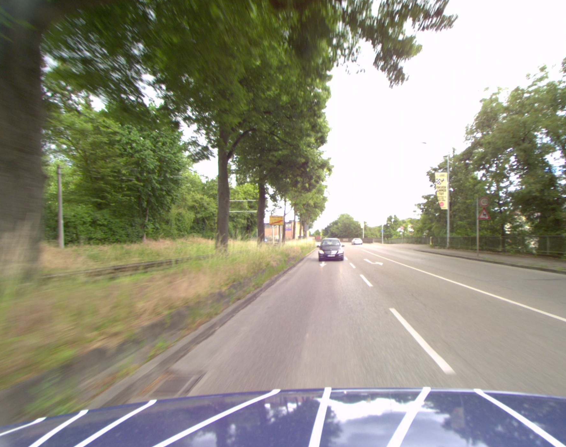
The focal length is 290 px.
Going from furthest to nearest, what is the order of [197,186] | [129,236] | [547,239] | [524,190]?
[197,186] > [129,236] > [547,239] > [524,190]

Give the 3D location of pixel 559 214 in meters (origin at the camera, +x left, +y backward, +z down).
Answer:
(-15.34, -14.03, -0.59)

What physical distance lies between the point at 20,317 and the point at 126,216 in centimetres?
2761

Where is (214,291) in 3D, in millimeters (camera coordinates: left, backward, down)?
(1502, -7002, 1594)

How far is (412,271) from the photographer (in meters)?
12.5

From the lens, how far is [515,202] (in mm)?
15653

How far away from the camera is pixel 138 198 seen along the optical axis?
2913 cm

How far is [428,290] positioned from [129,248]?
79.4ft

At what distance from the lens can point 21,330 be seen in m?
3.72

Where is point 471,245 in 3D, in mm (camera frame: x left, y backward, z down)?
(-15595, -21786, 1730)

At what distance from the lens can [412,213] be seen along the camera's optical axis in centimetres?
5556

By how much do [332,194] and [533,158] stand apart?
2223cm

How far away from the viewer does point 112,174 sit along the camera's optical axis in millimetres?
24136

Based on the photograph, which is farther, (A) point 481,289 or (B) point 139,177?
(B) point 139,177

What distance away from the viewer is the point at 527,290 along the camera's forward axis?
7.30 meters

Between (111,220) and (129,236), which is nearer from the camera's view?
(111,220)

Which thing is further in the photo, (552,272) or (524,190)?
(524,190)

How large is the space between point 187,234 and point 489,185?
33.8 m

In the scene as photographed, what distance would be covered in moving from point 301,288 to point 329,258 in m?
10.4

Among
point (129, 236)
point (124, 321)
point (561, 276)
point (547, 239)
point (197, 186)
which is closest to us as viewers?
point (124, 321)

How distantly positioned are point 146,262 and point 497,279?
898 inches

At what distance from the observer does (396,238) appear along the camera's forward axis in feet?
194

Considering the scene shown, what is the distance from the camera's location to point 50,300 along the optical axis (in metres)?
4.20
